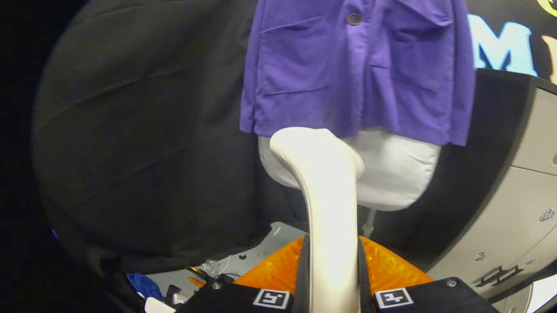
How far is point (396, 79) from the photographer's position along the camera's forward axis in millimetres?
221

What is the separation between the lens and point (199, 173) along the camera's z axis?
946 millimetres

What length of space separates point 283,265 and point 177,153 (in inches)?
34.42

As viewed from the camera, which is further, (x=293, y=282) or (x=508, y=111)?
(x=508, y=111)

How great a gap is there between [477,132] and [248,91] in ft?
1.450

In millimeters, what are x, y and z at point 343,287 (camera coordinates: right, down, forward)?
(30, 86, 92)

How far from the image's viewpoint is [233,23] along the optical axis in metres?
0.761

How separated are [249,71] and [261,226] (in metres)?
1.172

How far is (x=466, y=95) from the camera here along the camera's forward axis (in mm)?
191

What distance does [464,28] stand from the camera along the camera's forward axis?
0.487 feet

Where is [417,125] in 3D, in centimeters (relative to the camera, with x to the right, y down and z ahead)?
(17.8, -4.7, 22.4)

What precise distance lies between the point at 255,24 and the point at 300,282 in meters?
0.408

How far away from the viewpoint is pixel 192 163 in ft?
2.984

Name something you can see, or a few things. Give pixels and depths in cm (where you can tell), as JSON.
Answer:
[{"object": "grey cabinet", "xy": [554, 186]}, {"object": "white padded form", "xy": [396, 173], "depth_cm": 26.1}, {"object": "white garment steamer", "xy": [326, 199]}, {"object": "purple jacket", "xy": [358, 40], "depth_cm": 20.3}]

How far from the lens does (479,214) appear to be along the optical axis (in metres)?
0.225

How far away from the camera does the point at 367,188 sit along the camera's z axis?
0.982ft

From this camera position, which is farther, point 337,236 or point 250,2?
point 250,2

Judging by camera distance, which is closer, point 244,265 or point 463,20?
point 463,20
